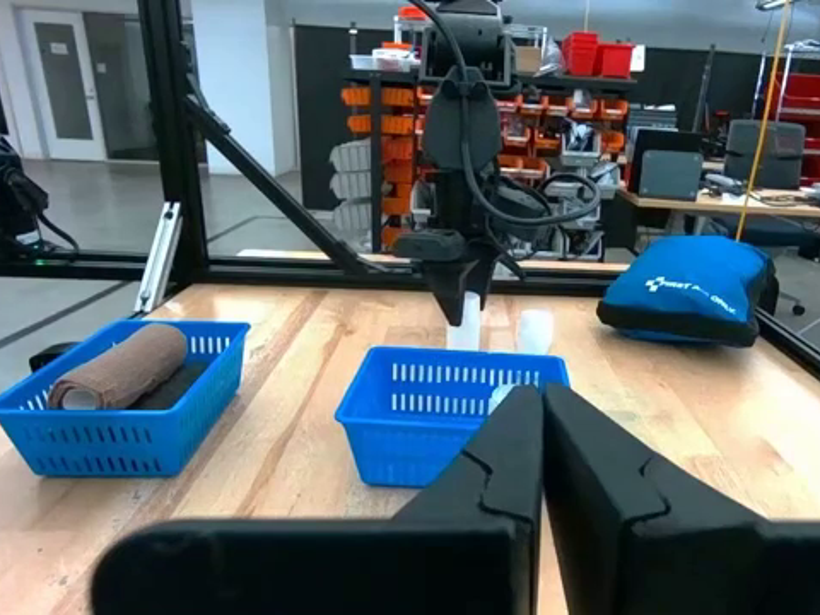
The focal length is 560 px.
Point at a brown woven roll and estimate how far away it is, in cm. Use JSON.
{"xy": [106, 383], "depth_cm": 34.0}
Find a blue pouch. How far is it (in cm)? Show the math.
Position in the image: (682, 298)
Endpoints: (614, 283), (760, 293)
Span in pixels = sqrt((760 - 614)^2 + (293 - 283)^2) = 146 px
Real span: about 16.6 cm
Distance from the camera = focal length * real span / span in pixels = 560 * 16.6 / 146 = 63.7 cm
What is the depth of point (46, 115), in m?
4.09
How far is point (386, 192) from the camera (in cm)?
280.3
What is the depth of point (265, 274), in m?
0.74
